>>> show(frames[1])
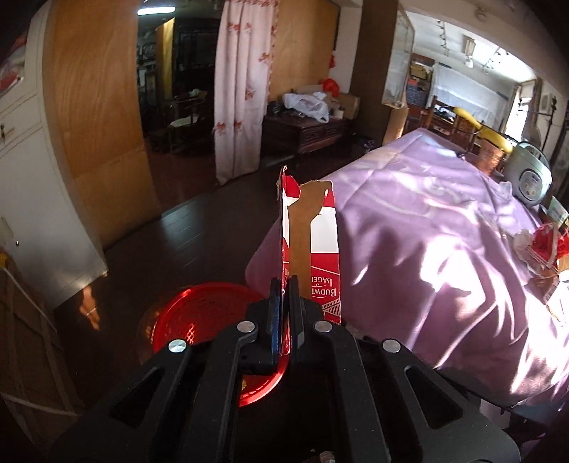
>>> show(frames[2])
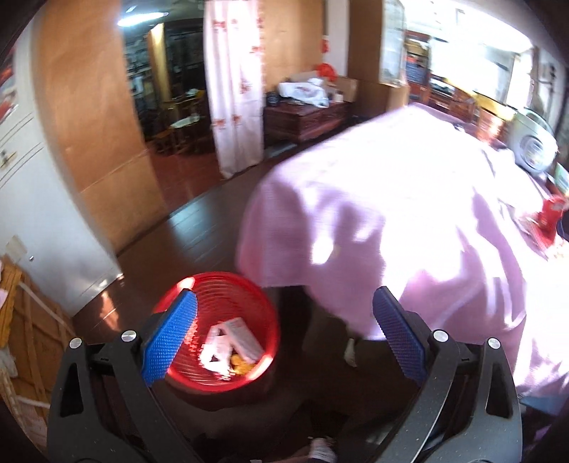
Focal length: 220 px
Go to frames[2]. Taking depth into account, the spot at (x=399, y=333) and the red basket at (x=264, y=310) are 287 mm apart.
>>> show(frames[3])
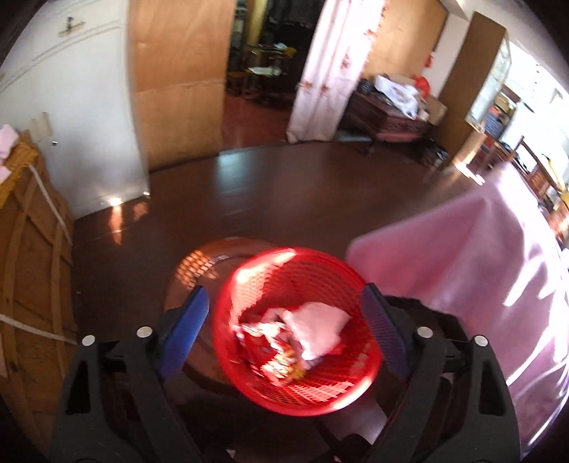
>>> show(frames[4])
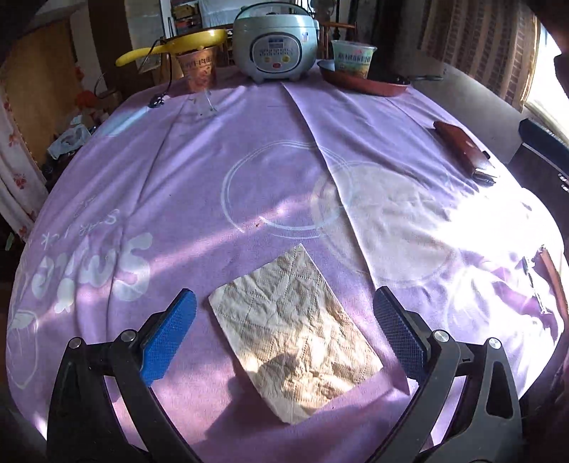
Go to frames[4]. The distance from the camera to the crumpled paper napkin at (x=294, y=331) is 135 mm.
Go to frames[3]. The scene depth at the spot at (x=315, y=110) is 1544 mm.
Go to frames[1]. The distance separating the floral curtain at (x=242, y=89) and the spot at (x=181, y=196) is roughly 1003 mm.
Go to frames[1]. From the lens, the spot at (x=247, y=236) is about 1296 mm away.
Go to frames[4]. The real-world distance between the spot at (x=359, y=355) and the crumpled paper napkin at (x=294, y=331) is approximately 48 mm.
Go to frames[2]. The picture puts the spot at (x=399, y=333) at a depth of 76 mm.
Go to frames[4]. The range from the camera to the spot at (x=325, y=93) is 395 mm.
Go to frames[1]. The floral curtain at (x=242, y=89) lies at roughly 1417 mm from the camera.
